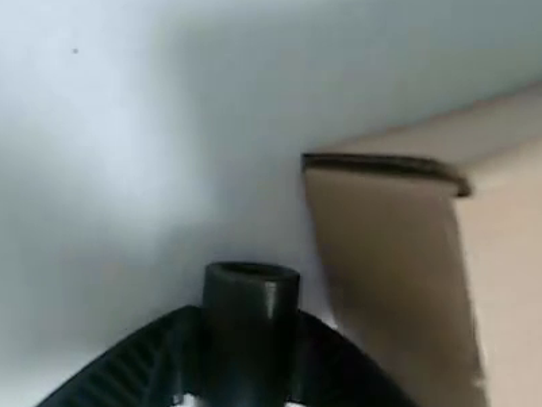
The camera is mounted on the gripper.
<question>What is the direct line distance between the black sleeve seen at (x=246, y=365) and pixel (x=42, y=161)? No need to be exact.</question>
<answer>roughly 63 millimeters</answer>
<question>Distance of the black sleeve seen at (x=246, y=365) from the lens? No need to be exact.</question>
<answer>roughly 126 millimeters</answer>
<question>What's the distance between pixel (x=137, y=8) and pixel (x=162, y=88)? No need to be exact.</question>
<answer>roughly 17 millimeters</answer>
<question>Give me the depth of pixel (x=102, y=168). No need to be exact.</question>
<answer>roughly 138 millimeters</answer>
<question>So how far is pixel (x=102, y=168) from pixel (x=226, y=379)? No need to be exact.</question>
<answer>roughly 55 millimeters</answer>
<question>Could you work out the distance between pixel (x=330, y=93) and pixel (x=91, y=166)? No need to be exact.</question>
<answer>roughly 60 millimeters</answer>
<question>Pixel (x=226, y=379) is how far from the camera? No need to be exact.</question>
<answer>roughly 127 millimeters</answer>
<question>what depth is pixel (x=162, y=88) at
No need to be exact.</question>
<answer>roughly 140 millimeters</answer>
